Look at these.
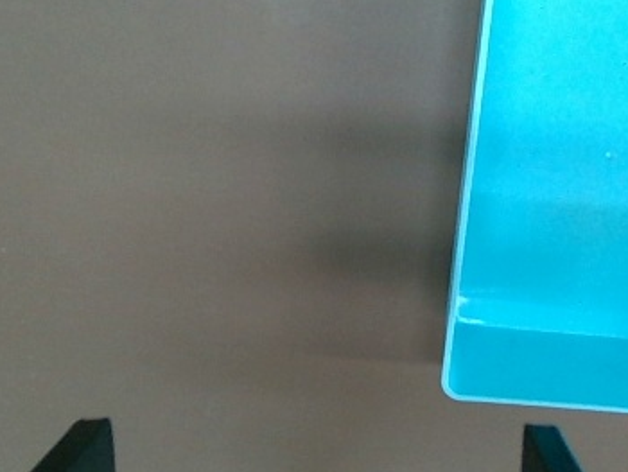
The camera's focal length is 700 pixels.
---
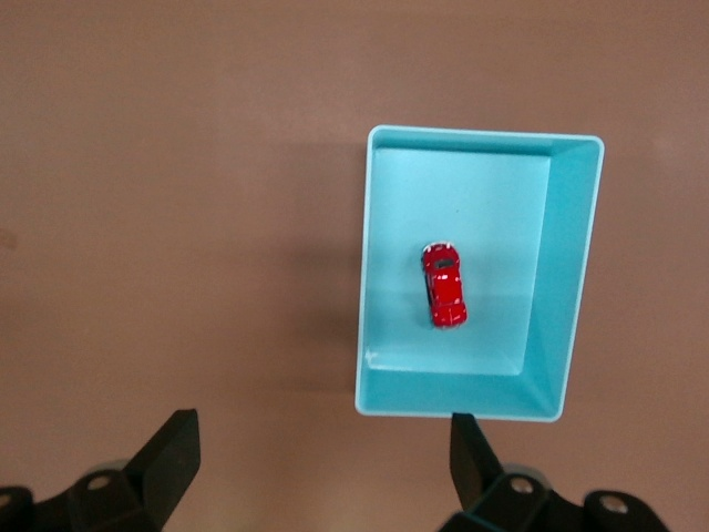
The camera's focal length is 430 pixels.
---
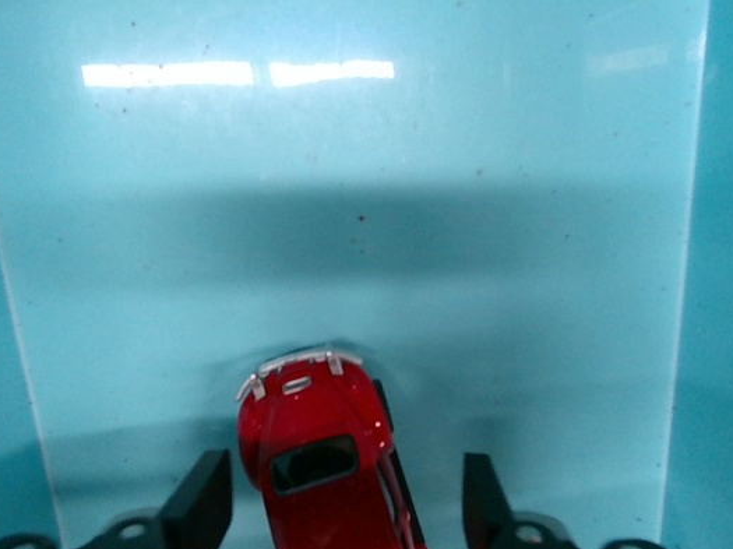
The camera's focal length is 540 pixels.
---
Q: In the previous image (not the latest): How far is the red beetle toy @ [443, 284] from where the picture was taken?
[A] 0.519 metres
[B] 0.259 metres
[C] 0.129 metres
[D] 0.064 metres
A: [A]
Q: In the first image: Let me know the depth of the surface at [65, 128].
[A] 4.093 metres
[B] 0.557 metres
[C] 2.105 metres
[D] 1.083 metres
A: [B]
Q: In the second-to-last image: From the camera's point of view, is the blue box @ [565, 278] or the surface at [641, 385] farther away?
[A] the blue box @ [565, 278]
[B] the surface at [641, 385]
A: [B]
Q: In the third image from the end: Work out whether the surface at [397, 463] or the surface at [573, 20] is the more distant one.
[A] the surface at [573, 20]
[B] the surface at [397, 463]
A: [B]
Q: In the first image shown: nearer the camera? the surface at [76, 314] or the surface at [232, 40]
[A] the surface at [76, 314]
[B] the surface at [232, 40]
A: [B]
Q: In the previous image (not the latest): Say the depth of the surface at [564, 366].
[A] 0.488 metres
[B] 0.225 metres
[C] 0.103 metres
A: [A]
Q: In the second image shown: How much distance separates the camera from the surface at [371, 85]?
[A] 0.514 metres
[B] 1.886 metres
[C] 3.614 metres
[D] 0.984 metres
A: [A]
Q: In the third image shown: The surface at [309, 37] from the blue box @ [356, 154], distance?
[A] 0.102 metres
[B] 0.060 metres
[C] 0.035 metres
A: [C]
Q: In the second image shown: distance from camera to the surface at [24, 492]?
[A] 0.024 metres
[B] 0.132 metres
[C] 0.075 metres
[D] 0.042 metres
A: [B]
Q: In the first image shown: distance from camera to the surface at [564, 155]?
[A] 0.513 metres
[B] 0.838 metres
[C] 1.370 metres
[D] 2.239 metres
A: [A]
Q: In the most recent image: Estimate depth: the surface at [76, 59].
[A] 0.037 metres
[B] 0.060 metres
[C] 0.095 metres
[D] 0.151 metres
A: [D]
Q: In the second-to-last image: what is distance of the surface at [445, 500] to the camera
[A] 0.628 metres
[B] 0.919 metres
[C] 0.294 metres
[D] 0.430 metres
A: [A]
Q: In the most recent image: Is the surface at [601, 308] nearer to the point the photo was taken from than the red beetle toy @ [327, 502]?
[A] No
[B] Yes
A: [A]
